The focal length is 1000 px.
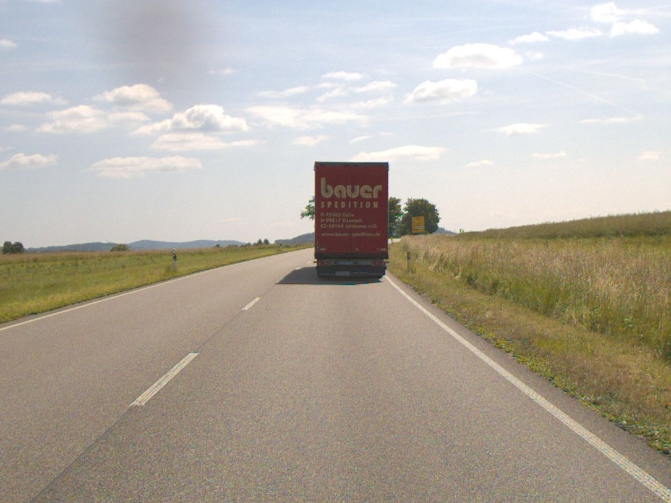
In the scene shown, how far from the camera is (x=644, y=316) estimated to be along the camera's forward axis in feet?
48.1

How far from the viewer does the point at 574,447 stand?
24.5 ft

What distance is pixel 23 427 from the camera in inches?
326

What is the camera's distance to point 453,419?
8560 millimetres

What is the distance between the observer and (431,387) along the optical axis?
34.1 feet

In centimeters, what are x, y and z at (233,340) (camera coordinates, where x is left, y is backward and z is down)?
(153, -1499, 127)

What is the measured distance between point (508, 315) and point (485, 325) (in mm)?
1653

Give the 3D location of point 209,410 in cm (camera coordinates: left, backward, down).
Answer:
(112, -893, 135)

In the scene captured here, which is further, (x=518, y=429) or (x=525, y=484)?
(x=518, y=429)

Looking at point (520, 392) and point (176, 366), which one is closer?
point (520, 392)

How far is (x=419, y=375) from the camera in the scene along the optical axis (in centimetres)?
1125

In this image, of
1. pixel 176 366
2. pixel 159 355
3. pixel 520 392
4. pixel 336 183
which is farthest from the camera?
pixel 336 183

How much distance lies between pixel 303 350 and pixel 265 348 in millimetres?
666

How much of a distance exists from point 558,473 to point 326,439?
1.92m

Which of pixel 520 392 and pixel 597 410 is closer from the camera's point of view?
pixel 597 410

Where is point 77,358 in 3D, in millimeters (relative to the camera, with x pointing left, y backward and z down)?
(3350, -13013, 1318)

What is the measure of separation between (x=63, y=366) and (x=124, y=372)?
1.06 meters

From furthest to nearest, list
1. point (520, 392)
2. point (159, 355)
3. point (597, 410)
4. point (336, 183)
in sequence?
point (336, 183), point (159, 355), point (520, 392), point (597, 410)

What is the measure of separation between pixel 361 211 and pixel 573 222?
35.3 meters

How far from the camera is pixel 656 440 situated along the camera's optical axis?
7866 mm

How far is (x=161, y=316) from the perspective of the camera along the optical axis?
19.9m

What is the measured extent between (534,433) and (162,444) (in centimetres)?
294

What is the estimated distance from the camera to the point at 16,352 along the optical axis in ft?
45.5
